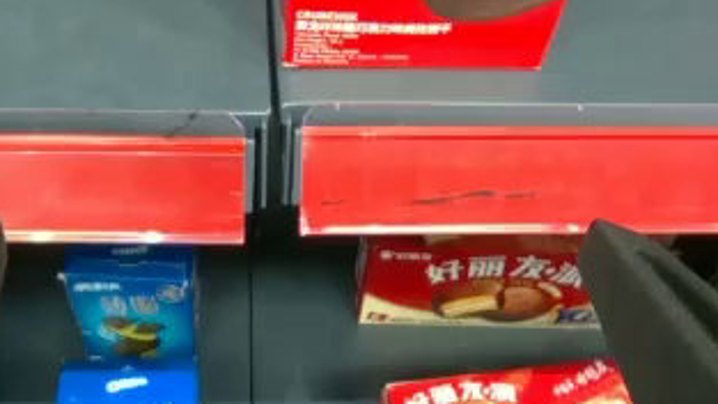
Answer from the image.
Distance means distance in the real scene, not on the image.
The spot at pixel (485, 205) and the spot at pixel (276, 115) are 8.0cm apart.
distance from the spot at pixel (423, 228) to the spot at pixel (682, 74) is roughly 10.7cm
The difference in camera distance, the spot at pixel (682, 74) minus the spot at pixel (99, 168), is 3.9cm.
The 3D distance between the spot at pixel (281, 375) and the spot at pixel (700, 40) comes to 43.2cm.
The camera is separated from the spot at pixel (485, 205) by 27.5cm.
Seen from the camera, of the spot at pixel (276, 115) and the spot at pixel (281, 375) the further one is the spot at pixel (281, 375).
Looking through the camera, the spot at pixel (423, 228) is about 27.4cm away.
